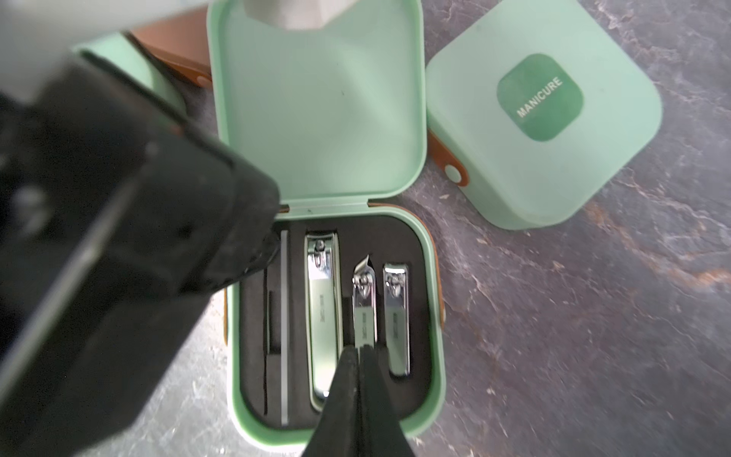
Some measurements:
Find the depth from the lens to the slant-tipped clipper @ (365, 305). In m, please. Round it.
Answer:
The slant-tipped clipper @ (365, 305) sits about 0.14m away.
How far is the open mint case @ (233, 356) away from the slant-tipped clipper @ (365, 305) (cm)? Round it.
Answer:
Just about 7cm.
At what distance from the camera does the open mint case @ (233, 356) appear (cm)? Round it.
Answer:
Looks like 13cm.
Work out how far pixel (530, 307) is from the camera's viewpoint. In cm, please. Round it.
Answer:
Approximately 15cm.
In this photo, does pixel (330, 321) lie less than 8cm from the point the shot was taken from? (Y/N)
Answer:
N
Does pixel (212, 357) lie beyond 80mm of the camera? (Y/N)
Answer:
Y
